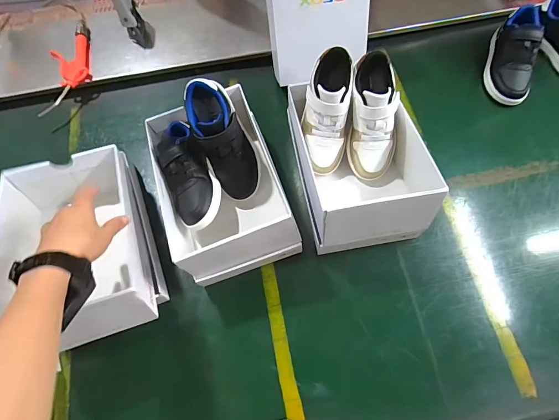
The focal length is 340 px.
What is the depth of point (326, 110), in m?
0.549
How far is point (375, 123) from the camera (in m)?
0.545
